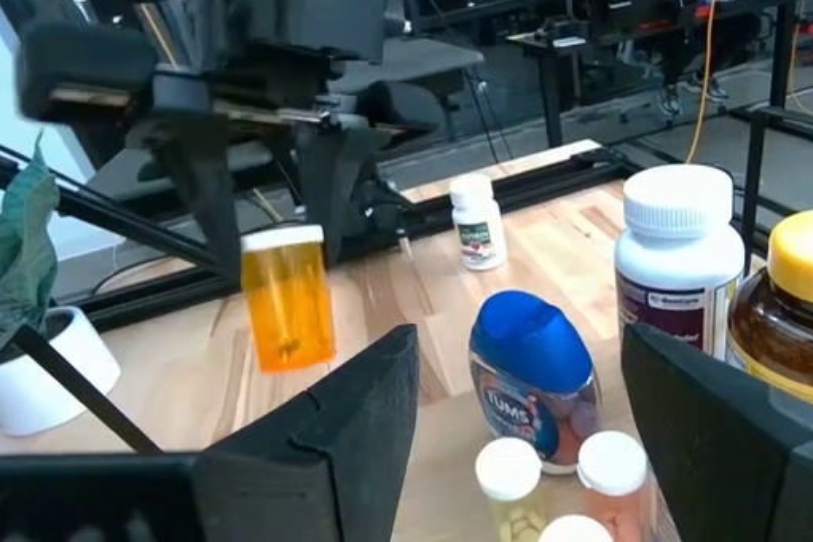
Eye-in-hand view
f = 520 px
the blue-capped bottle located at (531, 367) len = 9 cm.
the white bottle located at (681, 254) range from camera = 24 cm.
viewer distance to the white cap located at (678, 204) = 24 cm.
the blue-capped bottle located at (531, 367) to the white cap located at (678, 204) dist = 10 cm.
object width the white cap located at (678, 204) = 5 cm.
